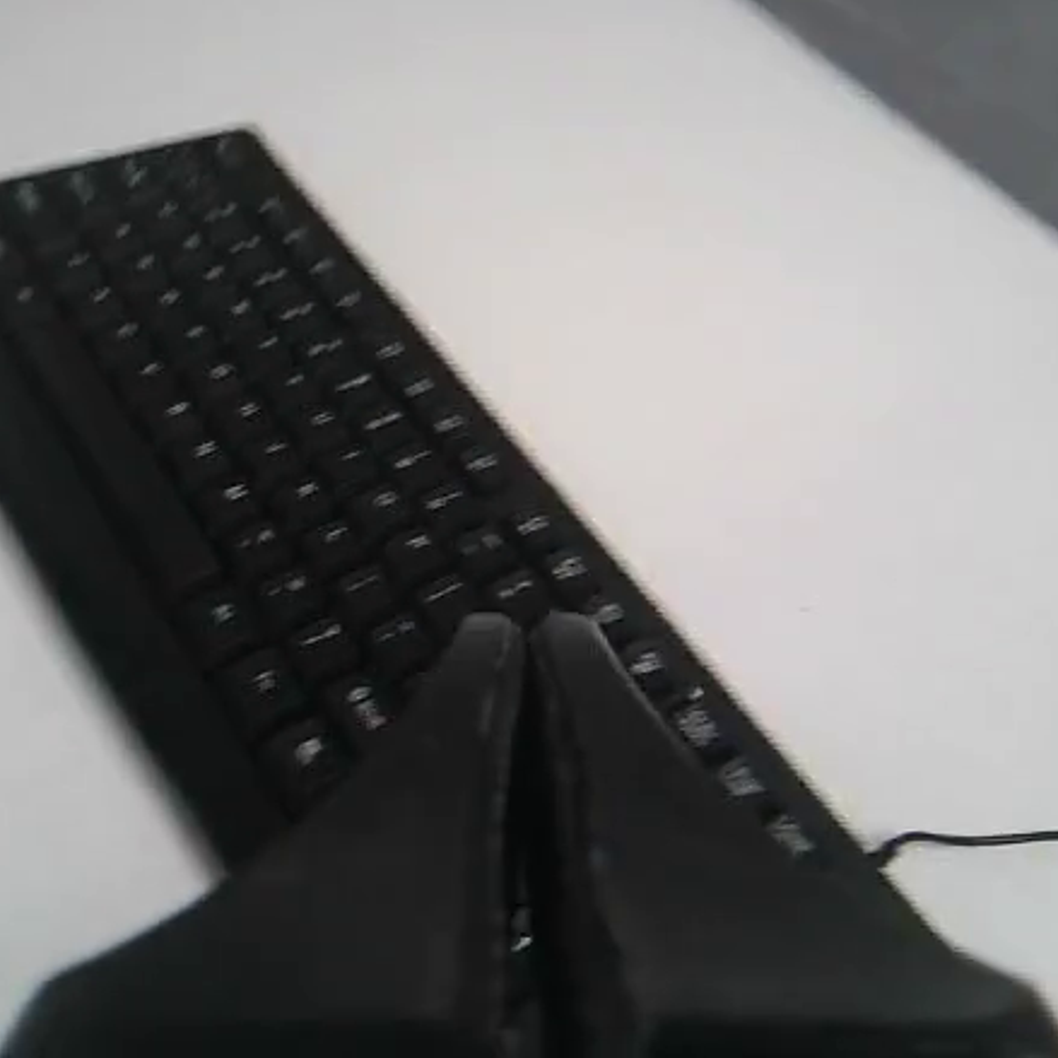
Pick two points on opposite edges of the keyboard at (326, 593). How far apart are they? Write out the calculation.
Physical size ≈ 14.9 cm
Endpoints: (147, 745), (510, 438)
Size in the image = sqrt((510 - 147)^2 + (745 - 438)^2) = 475 px
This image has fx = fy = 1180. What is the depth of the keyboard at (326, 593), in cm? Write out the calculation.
Depth = focal length * physical size / size in the image = 1180 * 14.9 / 475 = 37.0 cm
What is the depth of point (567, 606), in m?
0.355
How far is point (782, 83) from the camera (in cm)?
65.5
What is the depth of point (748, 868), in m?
0.070
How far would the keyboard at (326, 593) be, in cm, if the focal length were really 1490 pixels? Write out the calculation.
Depth = focal length * physical size / size in the image = 1490 * 14.9 / 475 = 46.7 cm
